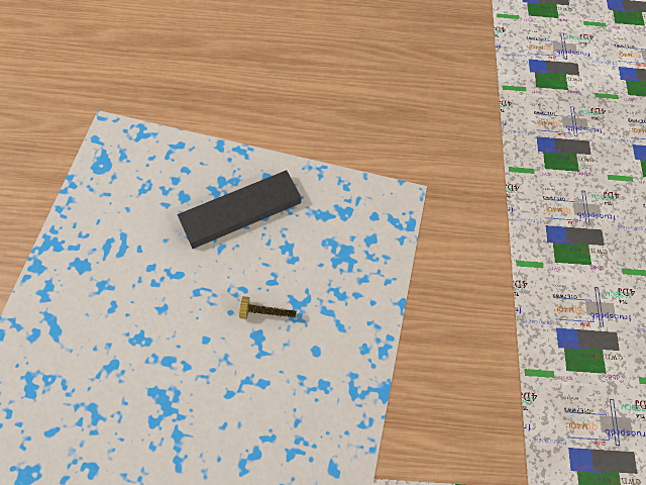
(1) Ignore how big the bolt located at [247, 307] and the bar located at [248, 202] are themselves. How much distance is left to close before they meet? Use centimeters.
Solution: 4.8
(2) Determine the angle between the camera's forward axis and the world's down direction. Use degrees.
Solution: 23
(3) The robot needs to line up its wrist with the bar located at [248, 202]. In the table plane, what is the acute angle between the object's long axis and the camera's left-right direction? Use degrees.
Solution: 27
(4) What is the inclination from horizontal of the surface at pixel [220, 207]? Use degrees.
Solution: 0
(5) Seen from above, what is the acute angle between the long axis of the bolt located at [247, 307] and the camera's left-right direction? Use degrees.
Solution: 7
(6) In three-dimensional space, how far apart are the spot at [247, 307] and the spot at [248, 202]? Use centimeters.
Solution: 7.5
